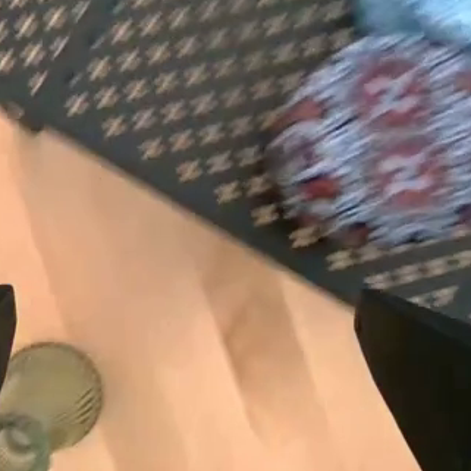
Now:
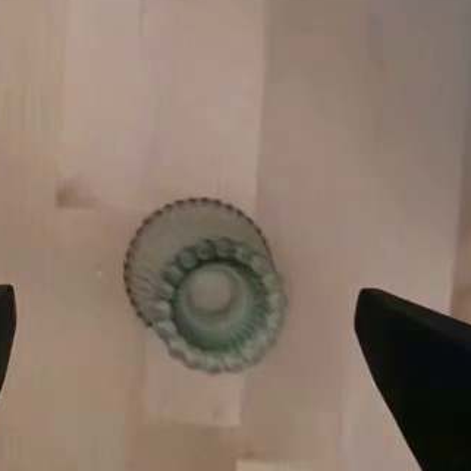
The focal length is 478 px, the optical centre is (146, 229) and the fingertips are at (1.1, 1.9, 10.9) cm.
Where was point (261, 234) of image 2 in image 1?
[82, 355]
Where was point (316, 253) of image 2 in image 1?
[121, 349]
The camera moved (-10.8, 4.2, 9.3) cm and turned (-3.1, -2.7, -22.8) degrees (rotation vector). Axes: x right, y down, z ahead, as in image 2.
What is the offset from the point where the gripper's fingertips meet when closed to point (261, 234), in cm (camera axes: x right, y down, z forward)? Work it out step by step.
Same point in image 1: (82, 355)
Lens distortion: small
With the camera's turn undone = (82, 355) rotated by (3.1, 2.7, 22.8) degrees = (67, 298)
Parallax in x = 67 - 261 = -194 px
Pixels from centre = 67 - 146 = -79 px
Depth = (focal length * move right - pixels from centre * move ahead) / parallax = (478 * (-10.8) - (-79) * 9.3) / (-194) = (-5162.4 - (-734.7)) / (-194) = -4427.7 / (-194) = 22.8 cm
Right of the camera = (x - centre x) * depth / focal length = (261 - 146) * 22.8 / 478 = 5.5 cm
Down from the camera = (y - centre y) * depth / focal length = (234 - 229) * 22.8 / 478 = 0.2 cm
Offset = (right, down, depth) - fingertips = (5.5, 0.2, 22.8) - (1.1, 1.9, 10.9) = (4.4, -1.7, 11.9) cm
Would the fingertips close on that exact spot? no
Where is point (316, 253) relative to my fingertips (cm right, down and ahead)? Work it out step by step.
Same point in image 1: (121, 349)
Lens distortion: small
With the camera's turn undone = (121, 349) rotated by (3.1, 2.7, 22.8) degrees = (104, 308)
Parallax in x = 104 - 316 = -212 px
Pixels from centre = 104 - 146 = -42 px
Depth = (focal length * move right - pixels from centre * move ahead) / parallax = (478 * (-10.8) - (-42) * 9.3) / (-212) = (-5162.4 - (-390.6)) / (-212) = -4771.8 / (-212) = 22.5 cm
Right of the camera = (x - centre x) * depth / focal length = (316 - 146) * 22.5 / 478 = 8.0 cm
Down from the camera = (y - centre y) * depth / focal length = (253 - 229) * 22.5 / 478 = 1.1 cm
Offset = (right, down, depth) - fingertips = (8.0, 1.1, 22.5) - (1.1, 1.9, 10.9) = (6.9, -0.8, 11.6) cm
Would the fingertips close on that exact spot? no
